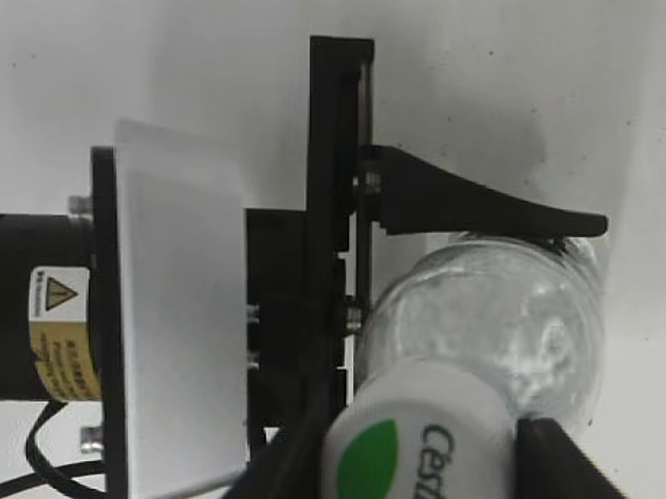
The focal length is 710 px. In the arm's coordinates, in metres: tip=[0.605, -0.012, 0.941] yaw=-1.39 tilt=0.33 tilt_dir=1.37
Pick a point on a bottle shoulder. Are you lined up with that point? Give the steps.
Bottle shoulder: at (498, 312)
Where the gripper would land: (421, 472)
Offset right in the image: about 0.001 m
Offset up in the image: about 0.013 m
Image right, in the arm's axes = (cos(yaw), sin(yaw)) = (cos(-1.39), sin(-1.39)) = (0.180, -0.984)
Image up, in the arm's axes = (-sin(yaw), cos(yaw)) = (0.984, 0.180)
Move = offset right * image right + offset up * image up = 0.001 * (0.180, -0.984) + 0.013 * (0.984, 0.180) = (0.013, 0.001) m
Goal = tip + move = (0.605, -0.012) + (0.013, 0.001) = (0.618, -0.011) m
Distance to move = sqrt(0.013^2 + 0.001^2) = 0.013 m
Lined up (within 0.02 m)? 0.013 < 0.02, so yes
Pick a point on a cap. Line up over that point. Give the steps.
Cap: at (418, 488)
Where the gripper would land: (421, 472)
Offset right in the image: about 0.003 m
Offset up in the image: about 0.005 m (measured in the arm's xy plane; from this camera angle, the point appears below the landing spot)
Image right, in the arm's axes = (cos(yaw), sin(yaw)) = (cos(-1.39), sin(-1.39)) = (0.180, -0.984)
Image up, in the arm's axes = (-sin(yaw), cos(yaw)) = (0.984, 0.180)
Move = offset right * image right + offset up * image up = 0.003 * (0.180, -0.984) + 0.005 * (0.984, 0.180) = (0.005, -0.002) m
Goal = tip + move = (0.605, -0.012) + (0.005, -0.002) = (0.610, -0.014) m
Distance to move = sqrt(0.005^2 + (-0.002)^2) = 0.005 m
Already lined up (within 0.02 m)? 0.005 < 0.02, so yes
